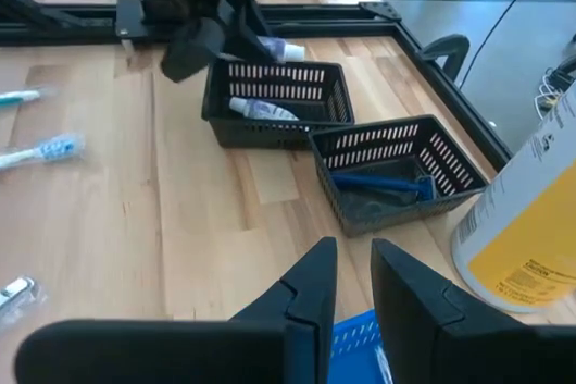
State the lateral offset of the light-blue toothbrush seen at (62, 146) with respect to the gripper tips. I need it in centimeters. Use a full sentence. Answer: The sideways correction needed to align the end effector with the light-blue toothbrush seen at (62, 146) is 27.6 centimeters left.
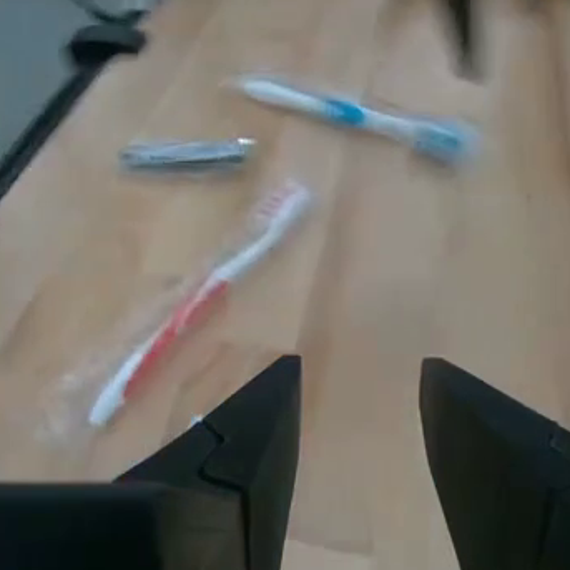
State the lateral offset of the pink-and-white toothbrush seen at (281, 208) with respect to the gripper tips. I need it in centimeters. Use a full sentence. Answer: The sideways correction needed to align the end effector with the pink-and-white toothbrush seen at (281, 208) is 3.2 centimeters left.
